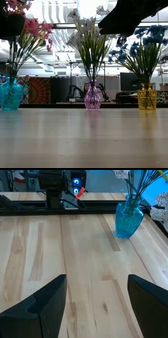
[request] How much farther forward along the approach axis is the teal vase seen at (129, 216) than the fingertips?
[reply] Still 14.2 inches.
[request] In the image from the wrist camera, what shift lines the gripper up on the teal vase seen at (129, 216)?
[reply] That's 4.4 inches right and 0.1 inches up.
